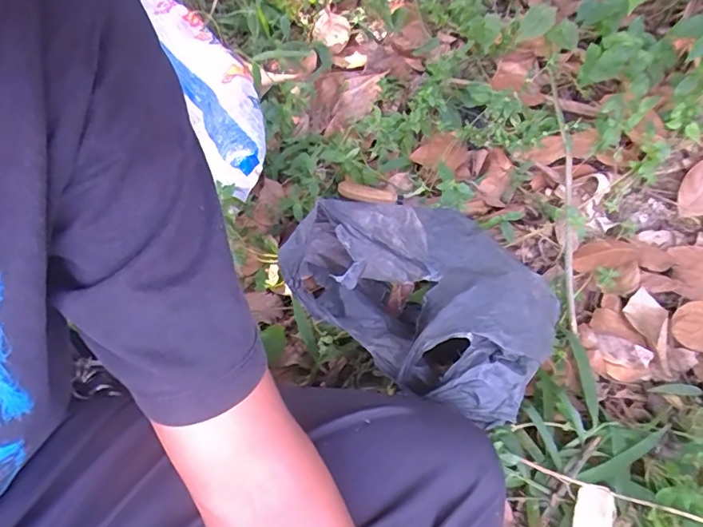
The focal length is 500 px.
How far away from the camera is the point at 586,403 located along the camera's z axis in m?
0.552

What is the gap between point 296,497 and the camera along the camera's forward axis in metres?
0.277

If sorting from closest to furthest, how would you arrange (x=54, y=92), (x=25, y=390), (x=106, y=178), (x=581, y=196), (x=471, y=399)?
(x=54, y=92)
(x=106, y=178)
(x=25, y=390)
(x=471, y=399)
(x=581, y=196)

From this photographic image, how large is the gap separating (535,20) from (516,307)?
0.559 m

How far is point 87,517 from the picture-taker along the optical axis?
1.141 ft

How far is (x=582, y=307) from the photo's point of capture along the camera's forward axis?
0.650m

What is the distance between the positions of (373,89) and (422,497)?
0.678m

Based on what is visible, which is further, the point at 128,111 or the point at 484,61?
the point at 484,61

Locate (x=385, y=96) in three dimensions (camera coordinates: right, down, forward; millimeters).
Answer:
(56, -277, 826)

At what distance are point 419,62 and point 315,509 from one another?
0.764 m

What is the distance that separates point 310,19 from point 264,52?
15.9cm

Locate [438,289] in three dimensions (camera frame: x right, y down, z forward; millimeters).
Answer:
(83, 25, 478)

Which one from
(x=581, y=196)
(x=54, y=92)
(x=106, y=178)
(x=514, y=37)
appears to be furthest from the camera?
(x=514, y=37)

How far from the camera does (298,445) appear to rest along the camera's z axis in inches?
11.41

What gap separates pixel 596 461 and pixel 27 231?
0.530m

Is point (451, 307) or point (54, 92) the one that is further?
point (451, 307)

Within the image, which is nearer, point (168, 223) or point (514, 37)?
point (168, 223)

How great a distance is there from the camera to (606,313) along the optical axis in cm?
63.4

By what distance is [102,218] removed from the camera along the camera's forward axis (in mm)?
229

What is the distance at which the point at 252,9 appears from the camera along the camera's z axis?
92.1 centimetres

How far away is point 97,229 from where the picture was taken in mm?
229

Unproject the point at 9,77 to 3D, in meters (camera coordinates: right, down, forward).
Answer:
(-0.130, -0.071, 0.190)

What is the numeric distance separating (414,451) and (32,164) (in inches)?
11.04
